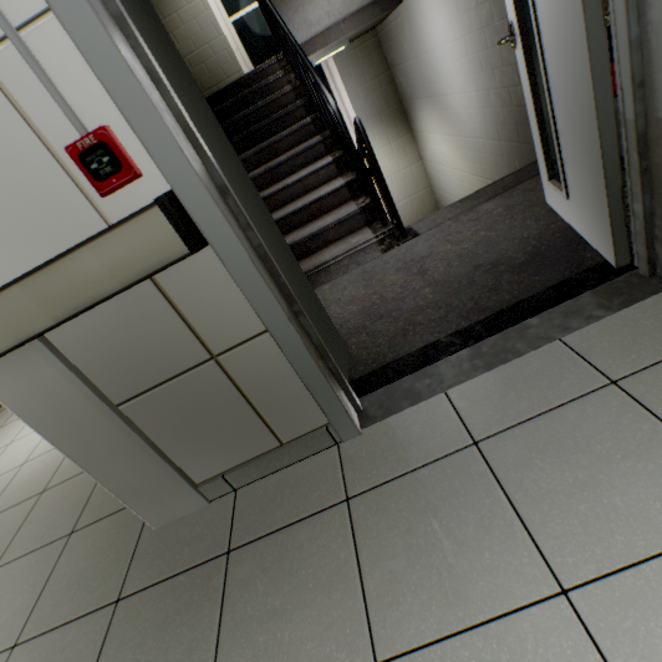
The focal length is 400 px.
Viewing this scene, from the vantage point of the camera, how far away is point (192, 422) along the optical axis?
1.58m

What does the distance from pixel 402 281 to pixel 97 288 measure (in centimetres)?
182

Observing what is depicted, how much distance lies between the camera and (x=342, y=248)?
10.2 ft

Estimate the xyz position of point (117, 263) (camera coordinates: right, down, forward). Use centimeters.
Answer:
(-64, -20, 121)

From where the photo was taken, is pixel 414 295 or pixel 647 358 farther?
pixel 414 295

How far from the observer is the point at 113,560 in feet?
5.79

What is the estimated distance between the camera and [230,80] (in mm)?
6246

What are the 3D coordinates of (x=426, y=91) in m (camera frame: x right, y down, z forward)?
(1.29, -3.24, 5.36)

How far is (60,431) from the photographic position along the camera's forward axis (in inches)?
59.1

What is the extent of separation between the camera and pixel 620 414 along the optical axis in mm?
1226

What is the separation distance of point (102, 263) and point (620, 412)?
1657 millimetres

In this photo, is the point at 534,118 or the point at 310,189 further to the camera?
the point at 310,189

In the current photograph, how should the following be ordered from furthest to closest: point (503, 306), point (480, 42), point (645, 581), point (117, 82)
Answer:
point (480, 42) > point (503, 306) > point (117, 82) > point (645, 581)

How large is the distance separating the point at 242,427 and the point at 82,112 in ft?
3.79

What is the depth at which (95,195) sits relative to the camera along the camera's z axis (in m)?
1.17

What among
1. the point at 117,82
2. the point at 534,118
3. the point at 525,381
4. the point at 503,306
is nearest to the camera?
the point at 117,82

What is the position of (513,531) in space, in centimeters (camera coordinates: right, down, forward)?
(51, 56, 111)

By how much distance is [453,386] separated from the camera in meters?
1.65

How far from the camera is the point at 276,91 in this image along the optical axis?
4587mm

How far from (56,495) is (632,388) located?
9.87ft

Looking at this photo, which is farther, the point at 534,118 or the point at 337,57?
the point at 337,57

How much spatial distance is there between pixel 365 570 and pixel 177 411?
0.88m

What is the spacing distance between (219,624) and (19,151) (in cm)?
153
